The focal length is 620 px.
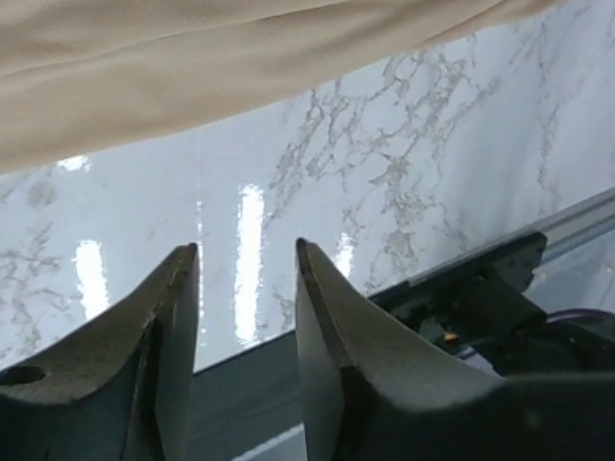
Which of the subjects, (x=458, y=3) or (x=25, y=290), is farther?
(x=458, y=3)

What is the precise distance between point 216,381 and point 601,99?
0.40m

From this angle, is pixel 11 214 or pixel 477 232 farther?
pixel 477 232

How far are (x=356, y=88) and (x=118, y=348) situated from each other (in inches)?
11.57

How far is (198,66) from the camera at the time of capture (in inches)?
10.36

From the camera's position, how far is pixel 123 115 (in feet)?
0.86

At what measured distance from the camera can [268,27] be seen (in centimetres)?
27.5

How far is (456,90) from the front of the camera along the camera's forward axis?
413 mm

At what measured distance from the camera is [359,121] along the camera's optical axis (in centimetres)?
37.4

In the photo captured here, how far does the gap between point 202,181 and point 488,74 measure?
0.719 ft

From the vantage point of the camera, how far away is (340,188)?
39.7 cm

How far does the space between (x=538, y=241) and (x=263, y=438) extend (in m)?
0.31

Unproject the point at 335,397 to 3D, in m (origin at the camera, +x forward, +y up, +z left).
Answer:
(0.079, -0.021, -0.003)

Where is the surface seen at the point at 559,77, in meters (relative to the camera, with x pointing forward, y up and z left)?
(0.479, 0.117, -0.191)

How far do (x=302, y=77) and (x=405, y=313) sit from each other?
27.0cm

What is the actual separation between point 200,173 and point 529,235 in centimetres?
37.6

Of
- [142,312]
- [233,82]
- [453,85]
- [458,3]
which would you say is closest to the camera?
[142,312]

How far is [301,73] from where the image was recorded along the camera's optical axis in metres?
0.30

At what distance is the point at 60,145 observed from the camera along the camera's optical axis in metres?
0.26

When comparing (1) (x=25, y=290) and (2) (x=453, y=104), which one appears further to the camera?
(2) (x=453, y=104)

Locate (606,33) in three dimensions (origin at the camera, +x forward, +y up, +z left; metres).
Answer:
(0.486, 0.152, -0.231)

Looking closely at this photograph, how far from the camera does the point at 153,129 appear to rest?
27.7cm

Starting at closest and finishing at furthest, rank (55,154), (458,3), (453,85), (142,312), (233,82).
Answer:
(142,312)
(55,154)
(233,82)
(458,3)
(453,85)
